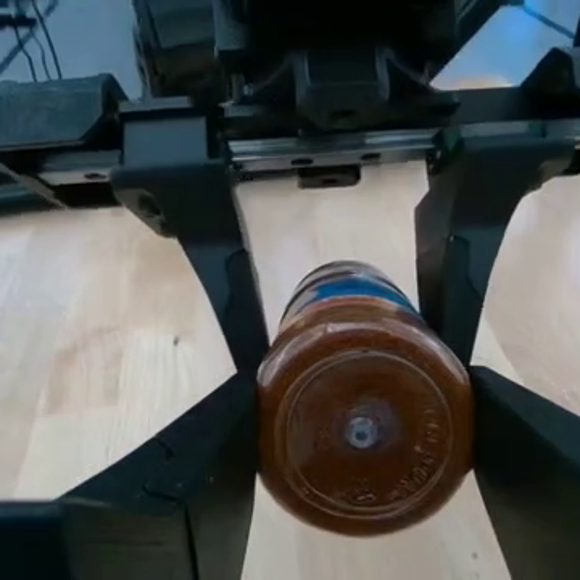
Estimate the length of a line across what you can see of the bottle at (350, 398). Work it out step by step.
Actual span: about 3.7 cm
Endpoints: (260, 398), (471, 398)
Span in pixels = 471 - 260 = 211 px
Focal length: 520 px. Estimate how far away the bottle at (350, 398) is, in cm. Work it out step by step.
Distance from the camera = focal length * actual span / span in pixels = 520 * 3.7 / 211 = 9.1 cm
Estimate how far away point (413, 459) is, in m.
0.09
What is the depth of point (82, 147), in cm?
12.6
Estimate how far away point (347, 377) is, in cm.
8.8
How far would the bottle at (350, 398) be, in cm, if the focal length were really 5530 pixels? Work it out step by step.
Distance from the camera = focal length * actual span / span in pixels = 5530 * 3.7 / 211 = 97.0 cm
